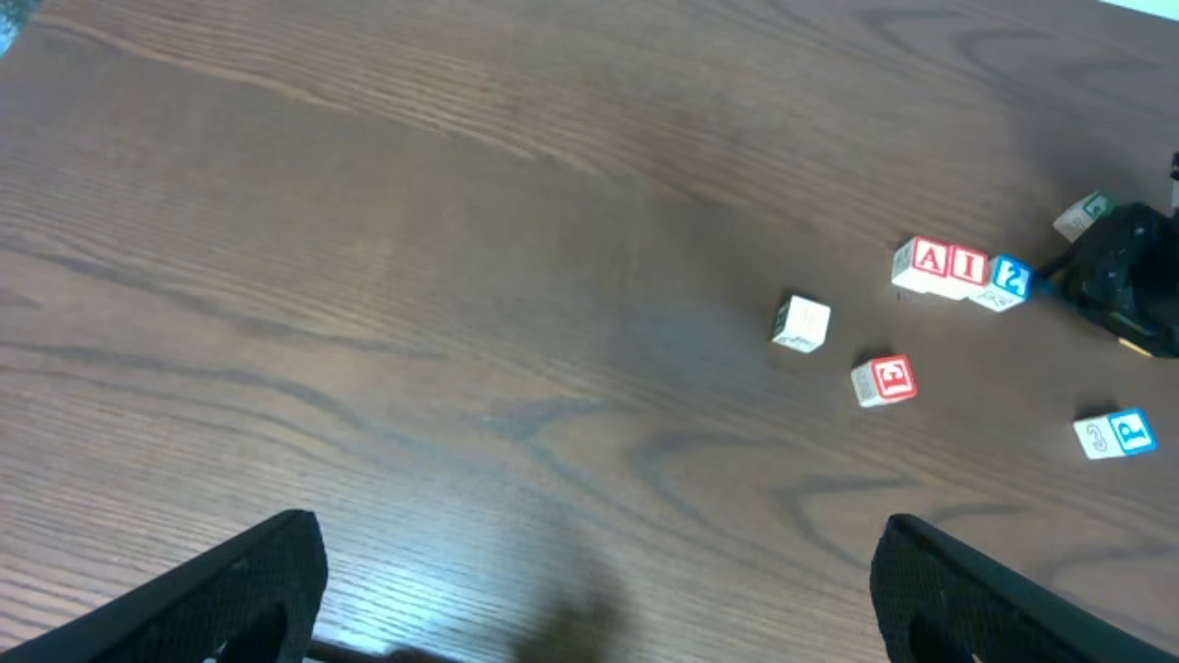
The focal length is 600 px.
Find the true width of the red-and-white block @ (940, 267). 0.04 meters
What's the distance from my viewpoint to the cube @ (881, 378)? 0.43 meters
